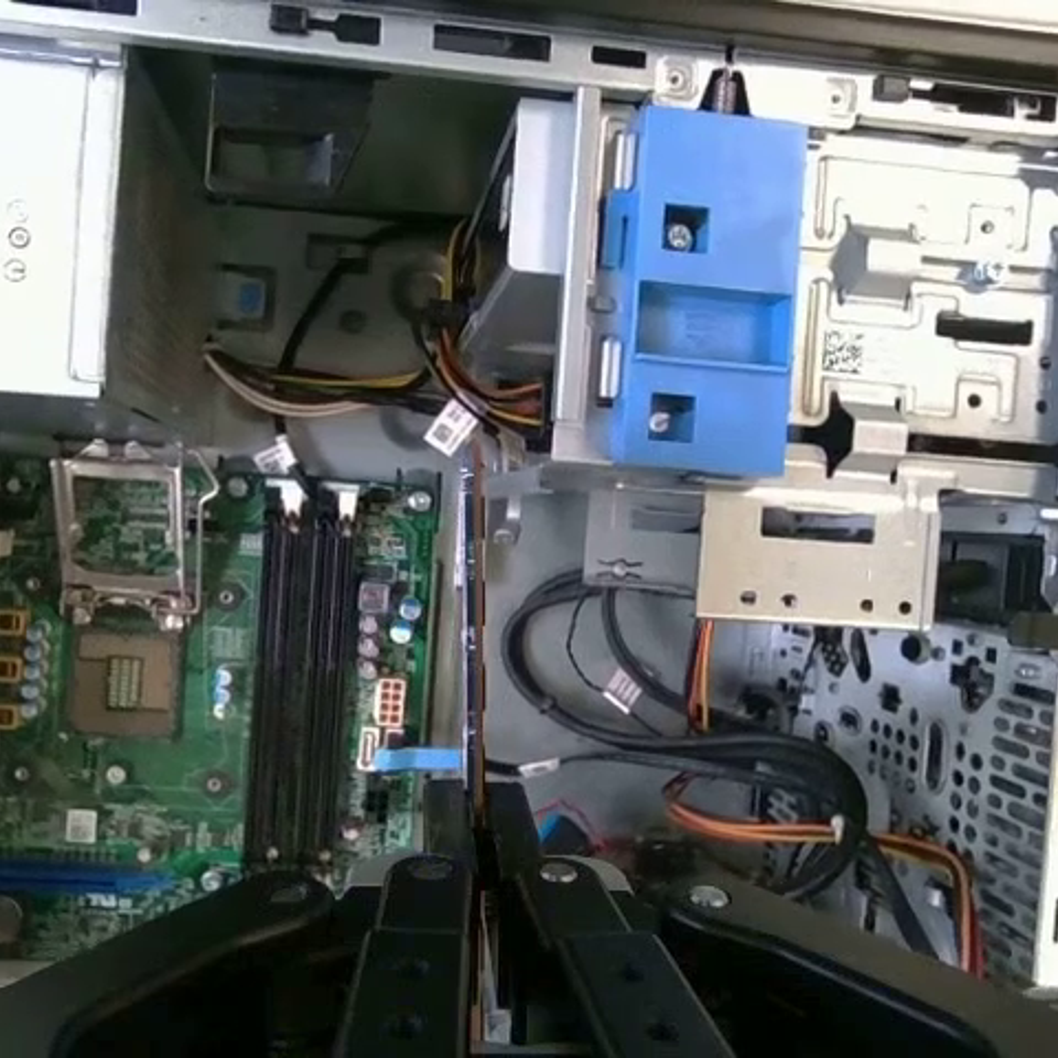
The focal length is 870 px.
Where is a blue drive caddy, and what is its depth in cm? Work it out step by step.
Location: (713, 265)
Opposite edges: (686, 468), (708, 111)
Apparent size = sqrt((708 - 686)^2 + (468 - 111)^2) = 358 px
Real size: about 8.2 cm
Distance = focal length * real size / apparent size = 870 * 8.2 / 358 = 19.9 cm
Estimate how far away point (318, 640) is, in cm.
34.3
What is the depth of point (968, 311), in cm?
21.4
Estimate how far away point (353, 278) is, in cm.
35.6
